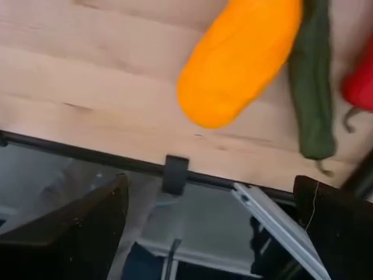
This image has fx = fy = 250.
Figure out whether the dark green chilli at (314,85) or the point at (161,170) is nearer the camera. dark green chilli at (314,85)
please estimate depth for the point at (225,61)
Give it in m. 0.150
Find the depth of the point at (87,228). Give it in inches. 2.7
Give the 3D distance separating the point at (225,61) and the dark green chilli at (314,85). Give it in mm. 71
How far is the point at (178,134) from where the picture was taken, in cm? 25.0
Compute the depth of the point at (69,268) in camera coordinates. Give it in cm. 6.2
